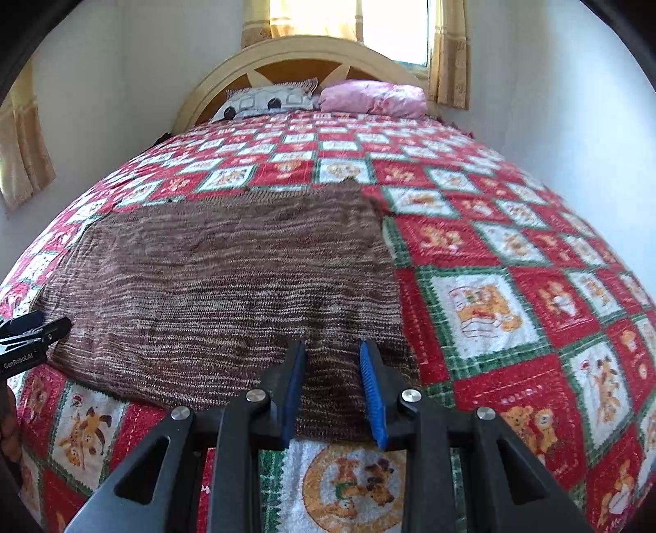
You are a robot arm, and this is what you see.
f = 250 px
**Question:** Which lies at the greater depth: the knit located at (230,279) or pixel (340,244)? Answer in a sentence.
**Answer:** As for the knit located at (230,279) and pixel (340,244), the farther away is pixel (340,244).

**Question:** distance from camera to the grey pillow located at (267,101)? [cm] Answer in a sentence.
**Answer:** From the look of it, the grey pillow located at (267,101) is 108.2 centimeters from the camera.

**Question:** Estimate depth: pixel (175,327). [cm] Answer in a sentence.
**Answer:** From the lens, pixel (175,327) is about 13.7 centimeters away.

**Question:** Can you tell how far pixel (541,226) is from the camera? [cm] Answer in a sentence.
**Answer:** The camera sees pixel (541,226) at a depth of 27.8 centimeters.

**Question:** Pixel (143,134) and the pink pillow located at (373,99): which is further from the camera? Answer in a sentence.
**Answer:** Of the pair pixel (143,134) and the pink pillow located at (373,99), the one farther out is pixel (143,134).

